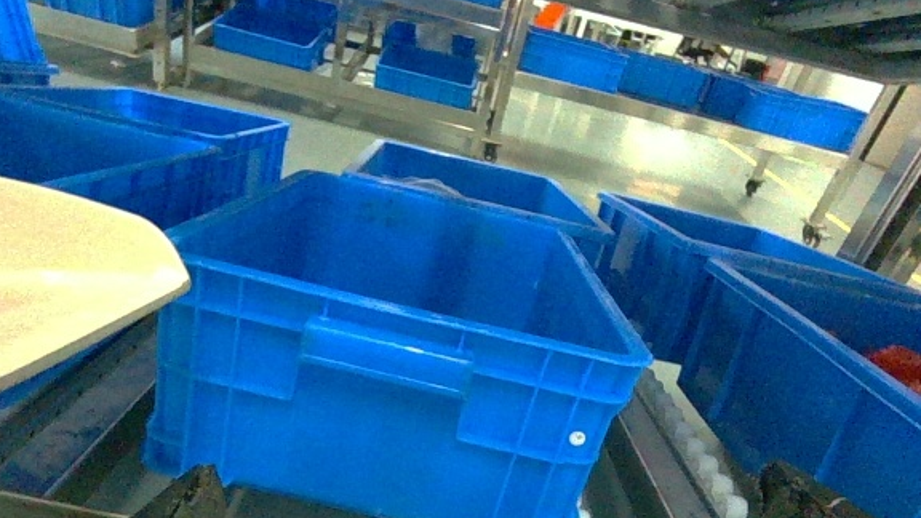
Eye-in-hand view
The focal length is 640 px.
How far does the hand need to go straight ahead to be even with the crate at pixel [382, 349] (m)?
0.239

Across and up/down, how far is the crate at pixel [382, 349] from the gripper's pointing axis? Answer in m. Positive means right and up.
[-0.034, -0.119]

